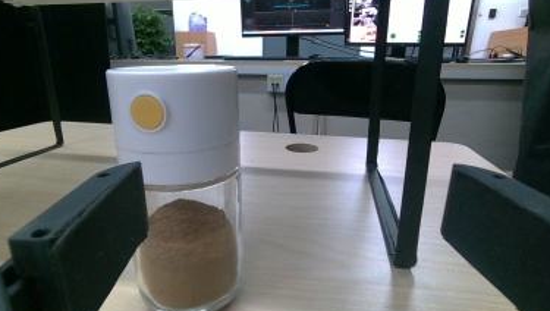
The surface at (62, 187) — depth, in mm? Looks like 334 millimetres.
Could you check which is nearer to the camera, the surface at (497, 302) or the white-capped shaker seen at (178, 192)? The white-capped shaker seen at (178, 192) is closest.
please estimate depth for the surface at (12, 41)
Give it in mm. About 1325 millimetres.
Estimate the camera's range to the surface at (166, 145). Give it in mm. Somewhere near 131 millimetres.
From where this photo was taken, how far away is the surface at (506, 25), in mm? Its depth is about 3953 millimetres.
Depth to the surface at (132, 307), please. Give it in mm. The camera is 177 millimetres from the surface at (132, 307).
